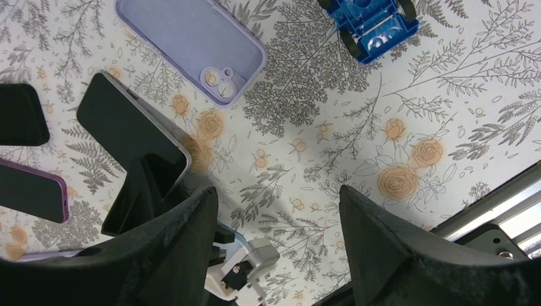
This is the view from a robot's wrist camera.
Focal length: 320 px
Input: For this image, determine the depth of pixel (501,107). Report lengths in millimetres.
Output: 273 millimetres
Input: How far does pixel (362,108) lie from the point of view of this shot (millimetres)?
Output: 301 millimetres
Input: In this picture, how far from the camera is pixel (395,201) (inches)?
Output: 12.8 inches
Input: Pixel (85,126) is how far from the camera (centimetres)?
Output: 37.7 centimetres
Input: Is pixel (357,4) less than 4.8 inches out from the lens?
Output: no
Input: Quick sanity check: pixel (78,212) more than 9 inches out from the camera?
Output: yes
